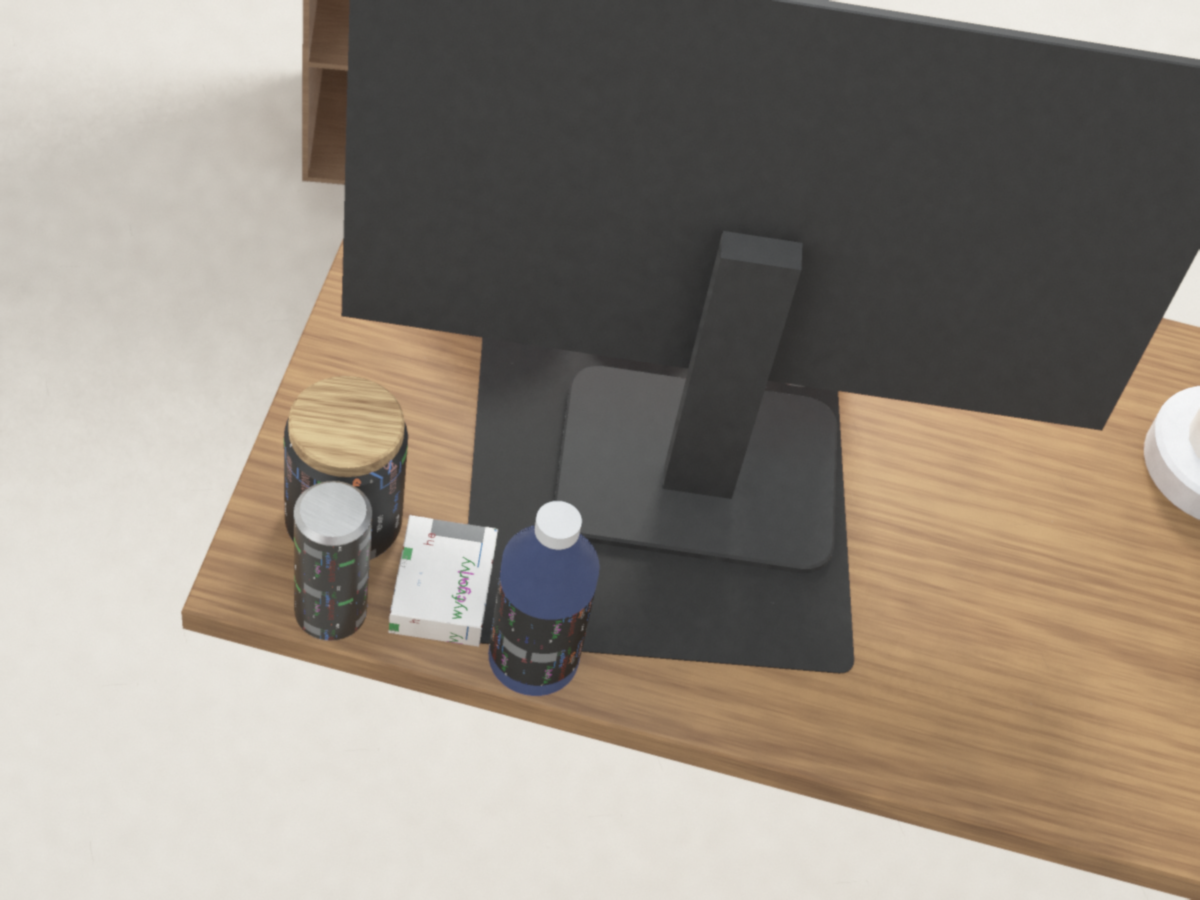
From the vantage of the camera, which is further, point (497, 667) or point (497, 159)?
point (497, 667)

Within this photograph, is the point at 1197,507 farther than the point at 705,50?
Yes

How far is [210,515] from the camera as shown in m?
2.40

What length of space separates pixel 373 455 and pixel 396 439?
2.2 cm

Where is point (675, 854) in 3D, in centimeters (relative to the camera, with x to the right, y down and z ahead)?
(8.4, 44.9, 221.3)

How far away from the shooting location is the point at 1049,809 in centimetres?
144.3

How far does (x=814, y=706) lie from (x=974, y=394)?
0.849 feet

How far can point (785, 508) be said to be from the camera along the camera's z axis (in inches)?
61.41

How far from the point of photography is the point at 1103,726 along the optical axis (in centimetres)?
149.0

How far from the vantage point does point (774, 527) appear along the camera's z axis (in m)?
1.55

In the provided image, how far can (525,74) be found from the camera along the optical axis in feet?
4.14

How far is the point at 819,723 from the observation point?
1.46m

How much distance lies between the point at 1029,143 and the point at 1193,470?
44.5cm

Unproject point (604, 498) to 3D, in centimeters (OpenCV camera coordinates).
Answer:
(0.3, 3.8, 154.4)

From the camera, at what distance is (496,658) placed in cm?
143.3

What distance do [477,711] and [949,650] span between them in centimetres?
88.8

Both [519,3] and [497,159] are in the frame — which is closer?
[519,3]

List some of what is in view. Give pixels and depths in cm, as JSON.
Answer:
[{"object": "jar", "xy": [349, 450], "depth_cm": 140.0}, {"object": "box", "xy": [443, 581], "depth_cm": 146.1}]
